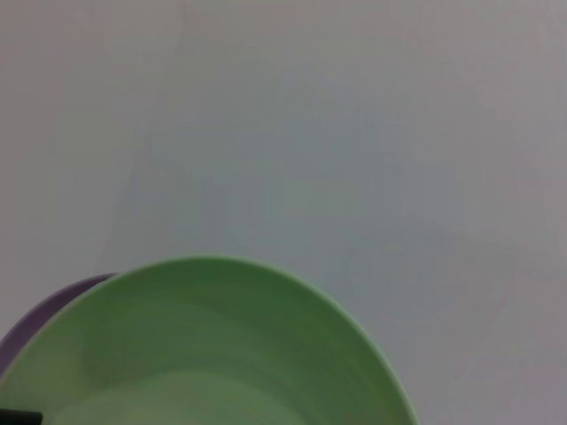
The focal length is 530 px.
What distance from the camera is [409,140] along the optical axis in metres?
0.56

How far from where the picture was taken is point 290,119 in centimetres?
59.2

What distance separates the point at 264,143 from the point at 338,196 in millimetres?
102

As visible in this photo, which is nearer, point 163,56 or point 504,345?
point 504,345

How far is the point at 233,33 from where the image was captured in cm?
62.3

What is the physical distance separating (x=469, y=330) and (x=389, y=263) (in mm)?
98

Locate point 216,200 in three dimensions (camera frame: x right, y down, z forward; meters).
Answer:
(-0.080, -0.015, 0.588)

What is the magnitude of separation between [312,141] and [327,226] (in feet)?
0.31

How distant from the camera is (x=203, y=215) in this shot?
0.59m

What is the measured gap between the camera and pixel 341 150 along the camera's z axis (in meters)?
0.57

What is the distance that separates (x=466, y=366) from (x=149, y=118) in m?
0.43

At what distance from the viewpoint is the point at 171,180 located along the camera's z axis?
60.2cm

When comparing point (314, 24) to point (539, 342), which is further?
point (314, 24)

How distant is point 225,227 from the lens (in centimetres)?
58.0

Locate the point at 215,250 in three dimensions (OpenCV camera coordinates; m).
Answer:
(-0.079, 0.039, 0.577)

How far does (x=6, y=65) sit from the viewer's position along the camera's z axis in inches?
25.70

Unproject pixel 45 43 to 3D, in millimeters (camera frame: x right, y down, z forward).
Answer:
(-294, -205, 653)

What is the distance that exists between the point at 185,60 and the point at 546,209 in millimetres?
420

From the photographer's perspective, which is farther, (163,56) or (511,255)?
(163,56)

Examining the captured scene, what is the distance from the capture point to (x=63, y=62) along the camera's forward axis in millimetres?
646

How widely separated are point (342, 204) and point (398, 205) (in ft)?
0.19
